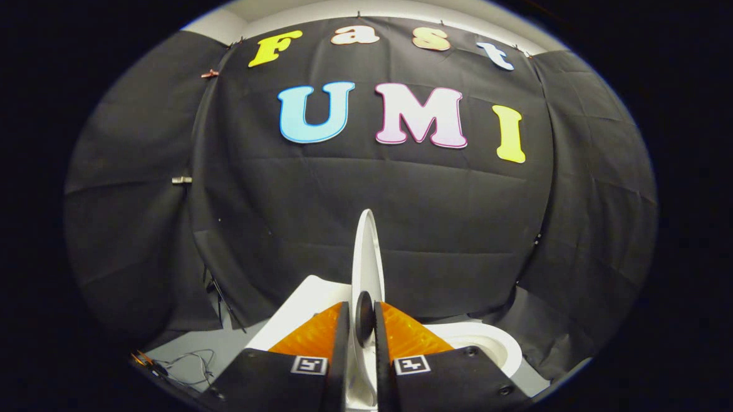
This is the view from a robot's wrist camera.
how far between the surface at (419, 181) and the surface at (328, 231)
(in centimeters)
40.1
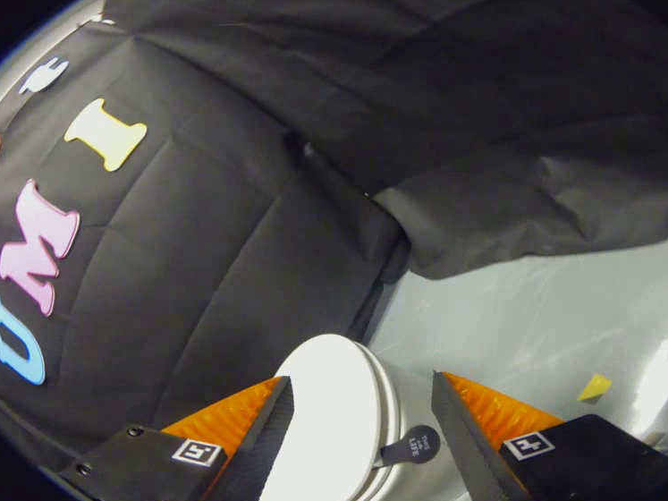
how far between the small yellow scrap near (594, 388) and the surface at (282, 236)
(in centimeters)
77.1
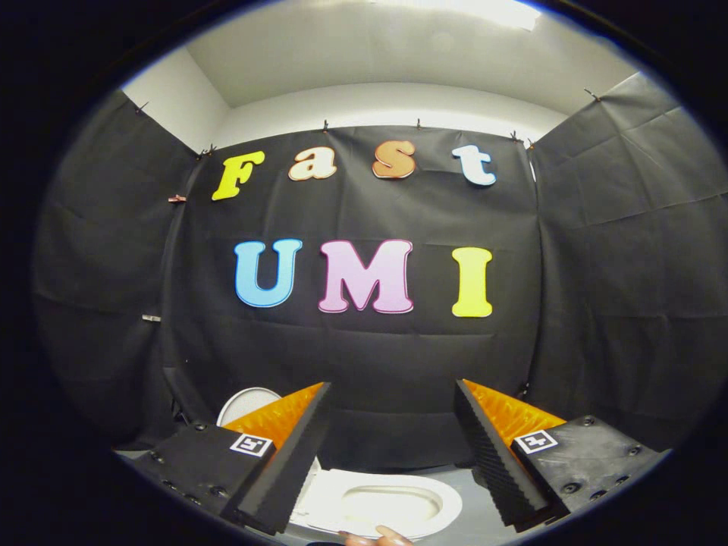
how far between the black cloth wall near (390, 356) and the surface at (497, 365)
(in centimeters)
42.0
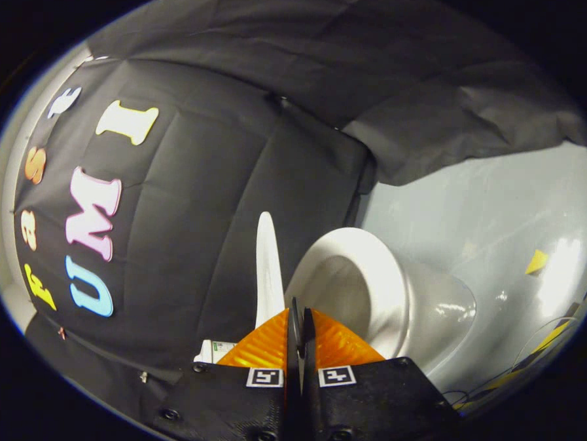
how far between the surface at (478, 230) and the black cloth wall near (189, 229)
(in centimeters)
81.3
